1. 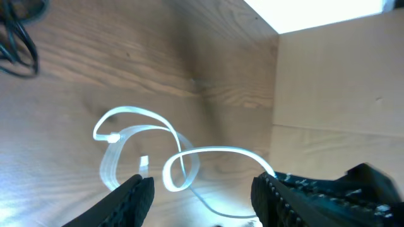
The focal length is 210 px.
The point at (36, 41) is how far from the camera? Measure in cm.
about 27.5 centimetres

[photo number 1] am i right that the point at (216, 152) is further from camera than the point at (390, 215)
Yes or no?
yes

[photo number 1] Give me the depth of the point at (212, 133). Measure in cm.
about 58.8 centimetres

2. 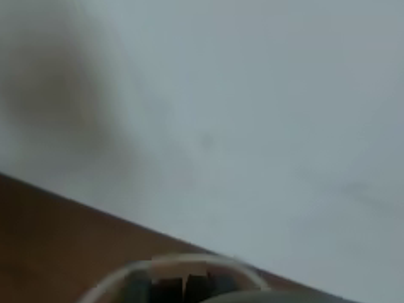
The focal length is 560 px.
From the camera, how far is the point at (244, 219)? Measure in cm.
about 44.2 centimetres

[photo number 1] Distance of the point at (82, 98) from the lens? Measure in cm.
about 32.4 centimetres

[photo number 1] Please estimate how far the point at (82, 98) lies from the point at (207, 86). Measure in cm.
about 31.5 centimetres

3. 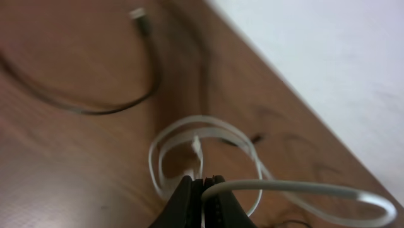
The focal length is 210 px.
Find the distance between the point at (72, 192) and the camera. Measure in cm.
about 26.1 centimetres

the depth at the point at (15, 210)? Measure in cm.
about 23.6 centimetres

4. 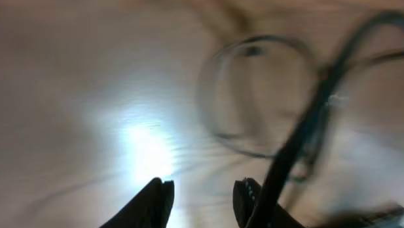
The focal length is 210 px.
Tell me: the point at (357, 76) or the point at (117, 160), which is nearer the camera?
the point at (117, 160)

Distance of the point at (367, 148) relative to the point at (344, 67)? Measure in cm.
about 17.8 centimetres

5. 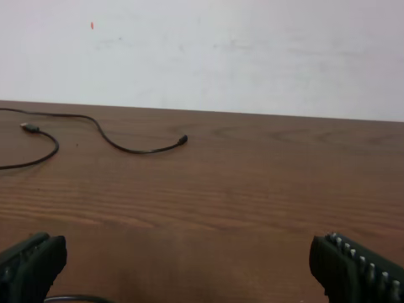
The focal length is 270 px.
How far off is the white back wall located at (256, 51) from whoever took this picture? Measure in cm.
about 55.7 centimetres

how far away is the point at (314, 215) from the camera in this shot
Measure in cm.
about 36.0 centimetres

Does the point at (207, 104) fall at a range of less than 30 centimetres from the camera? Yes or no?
no

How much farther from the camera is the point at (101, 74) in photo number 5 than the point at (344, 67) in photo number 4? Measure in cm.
28.9 centimetres

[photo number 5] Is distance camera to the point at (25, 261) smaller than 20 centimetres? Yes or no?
yes

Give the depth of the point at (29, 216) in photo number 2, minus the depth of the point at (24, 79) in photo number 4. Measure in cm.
23.8 centimetres

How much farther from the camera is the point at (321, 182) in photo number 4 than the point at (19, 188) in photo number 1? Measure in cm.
9.6 centimetres

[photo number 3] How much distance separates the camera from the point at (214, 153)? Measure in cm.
about 35.6 centimetres

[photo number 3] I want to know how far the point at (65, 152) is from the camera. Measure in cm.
about 26.3 centimetres

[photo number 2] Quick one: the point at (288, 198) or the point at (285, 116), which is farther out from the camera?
the point at (288, 198)

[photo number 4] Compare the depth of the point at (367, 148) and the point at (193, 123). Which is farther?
the point at (367, 148)

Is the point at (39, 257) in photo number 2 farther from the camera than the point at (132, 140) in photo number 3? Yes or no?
yes

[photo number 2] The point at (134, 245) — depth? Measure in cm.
about 45.5 centimetres

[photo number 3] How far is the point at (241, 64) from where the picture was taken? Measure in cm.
about 39.8 centimetres

